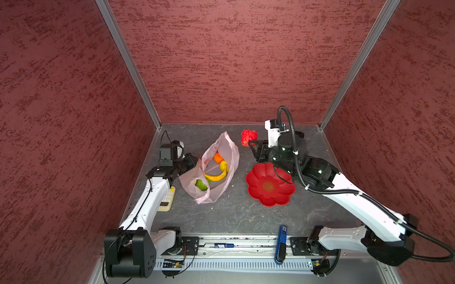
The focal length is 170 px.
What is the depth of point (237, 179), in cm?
96.7
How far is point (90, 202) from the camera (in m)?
0.68
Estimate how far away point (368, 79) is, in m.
0.86
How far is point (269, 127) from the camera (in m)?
0.56
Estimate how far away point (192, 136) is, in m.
1.18
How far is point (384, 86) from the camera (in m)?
0.77
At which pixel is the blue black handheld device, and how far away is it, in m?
(282, 239), 0.755 m
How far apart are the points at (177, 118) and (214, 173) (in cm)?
52.6
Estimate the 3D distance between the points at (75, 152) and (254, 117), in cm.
96.2
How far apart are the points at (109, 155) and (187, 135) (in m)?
0.48
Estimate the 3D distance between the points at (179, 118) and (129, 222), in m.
0.90
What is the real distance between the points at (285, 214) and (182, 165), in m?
0.56
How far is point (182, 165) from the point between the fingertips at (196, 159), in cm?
14.2
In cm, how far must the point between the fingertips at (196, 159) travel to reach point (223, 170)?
17.5
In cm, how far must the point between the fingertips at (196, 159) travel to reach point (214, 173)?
17.6
